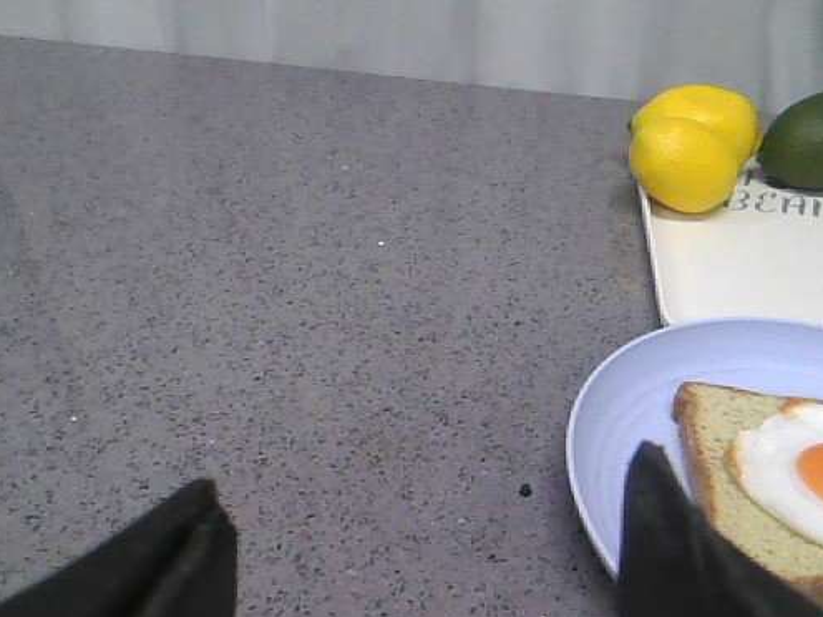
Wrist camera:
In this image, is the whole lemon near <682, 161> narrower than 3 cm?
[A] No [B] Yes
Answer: [A]
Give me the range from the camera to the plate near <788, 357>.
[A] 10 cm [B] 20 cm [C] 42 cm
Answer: [C]
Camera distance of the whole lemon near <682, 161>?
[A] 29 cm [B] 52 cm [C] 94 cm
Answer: [B]
